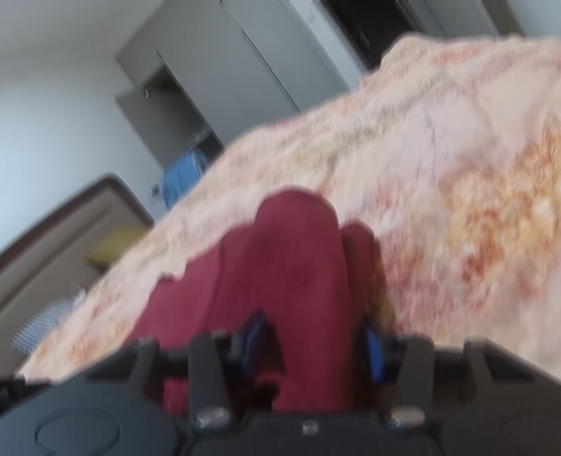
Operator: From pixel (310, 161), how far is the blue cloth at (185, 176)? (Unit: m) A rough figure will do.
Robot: My estimate is 2.4 m.
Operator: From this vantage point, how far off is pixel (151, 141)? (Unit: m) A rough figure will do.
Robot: It's 3.0 m away.
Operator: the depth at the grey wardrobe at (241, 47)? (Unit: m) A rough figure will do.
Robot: Maybe 2.6 m.
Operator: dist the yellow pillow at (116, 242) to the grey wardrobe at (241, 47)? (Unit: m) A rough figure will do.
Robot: Looks like 1.9 m.
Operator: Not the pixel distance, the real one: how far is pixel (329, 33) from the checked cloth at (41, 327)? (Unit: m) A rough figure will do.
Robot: That's roughly 2.8 m.
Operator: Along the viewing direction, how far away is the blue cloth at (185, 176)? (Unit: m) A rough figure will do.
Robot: Estimated at 2.8 m.
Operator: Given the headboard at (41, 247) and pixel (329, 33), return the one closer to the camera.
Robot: That would be the headboard at (41, 247).
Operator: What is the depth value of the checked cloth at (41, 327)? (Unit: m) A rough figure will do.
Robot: It's about 1.2 m away.
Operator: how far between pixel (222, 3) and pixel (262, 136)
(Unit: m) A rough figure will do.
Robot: Close to 1.8 m.
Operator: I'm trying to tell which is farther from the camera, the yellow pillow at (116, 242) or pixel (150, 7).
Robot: Pixel (150, 7) lies farther out.
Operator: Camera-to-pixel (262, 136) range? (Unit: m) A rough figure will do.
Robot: That's 1.7 m.
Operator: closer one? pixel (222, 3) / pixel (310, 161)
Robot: Pretty sure it's pixel (310, 161).
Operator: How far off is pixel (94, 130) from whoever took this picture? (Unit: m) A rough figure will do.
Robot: That's 2.5 m.
